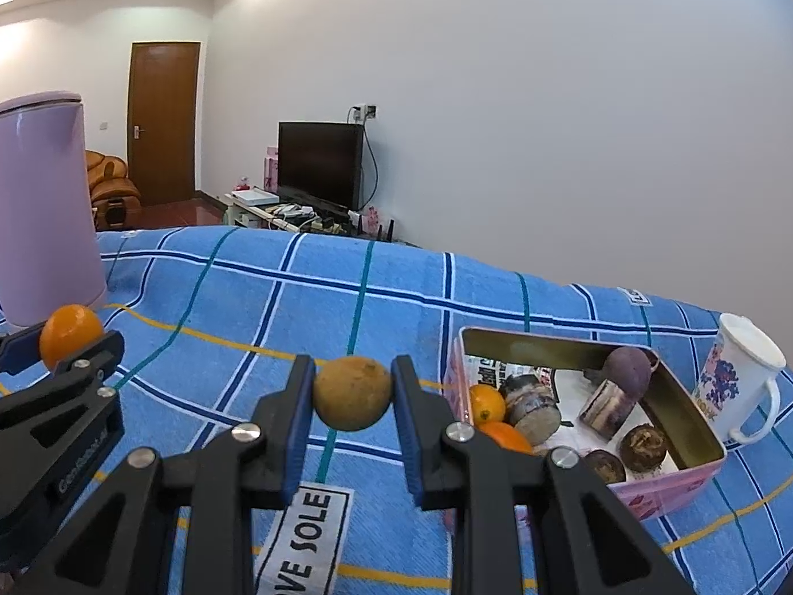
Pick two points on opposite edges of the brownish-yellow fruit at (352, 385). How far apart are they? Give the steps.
Actual span ≈ 2.5 cm
Edges: (352, 355), (352, 432)
Span in pixels = 432 - 355 = 77 px
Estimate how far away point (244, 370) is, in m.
0.256
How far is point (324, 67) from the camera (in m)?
1.919
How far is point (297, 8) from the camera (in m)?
2.001
